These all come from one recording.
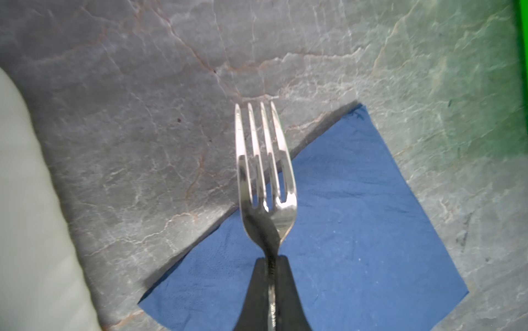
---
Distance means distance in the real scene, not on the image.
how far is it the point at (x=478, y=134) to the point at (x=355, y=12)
135 mm
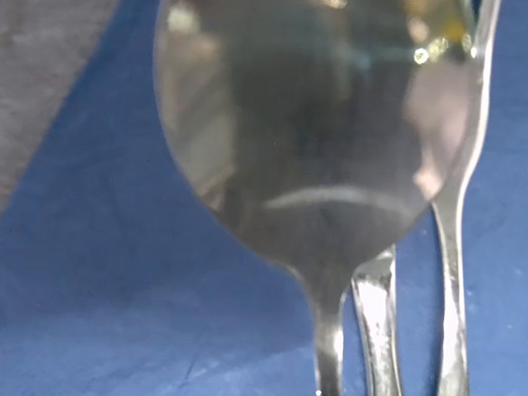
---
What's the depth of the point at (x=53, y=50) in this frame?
88 mm
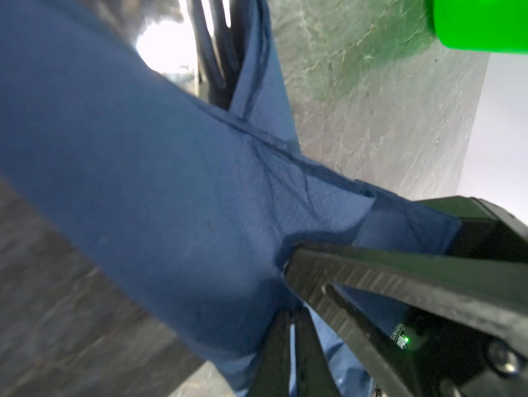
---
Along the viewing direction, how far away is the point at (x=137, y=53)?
52 mm
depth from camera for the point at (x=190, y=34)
57 mm
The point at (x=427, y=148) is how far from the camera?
194 mm
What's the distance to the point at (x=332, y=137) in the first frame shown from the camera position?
130 mm
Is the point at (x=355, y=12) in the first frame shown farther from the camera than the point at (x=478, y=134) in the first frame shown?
no
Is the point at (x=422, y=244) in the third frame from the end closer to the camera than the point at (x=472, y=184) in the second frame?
no
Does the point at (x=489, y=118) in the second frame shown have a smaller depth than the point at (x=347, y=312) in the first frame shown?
yes
